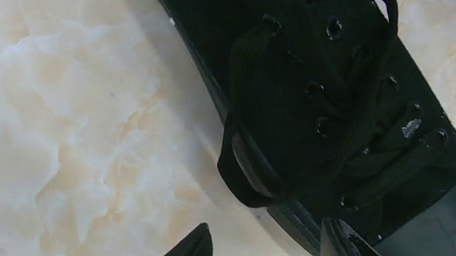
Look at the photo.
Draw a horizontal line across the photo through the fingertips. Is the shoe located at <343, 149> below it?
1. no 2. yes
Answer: 1. no
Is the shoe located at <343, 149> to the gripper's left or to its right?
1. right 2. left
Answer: 1. right
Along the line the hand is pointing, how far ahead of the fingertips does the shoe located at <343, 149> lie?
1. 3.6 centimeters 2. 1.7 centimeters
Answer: 1. 3.6 centimeters
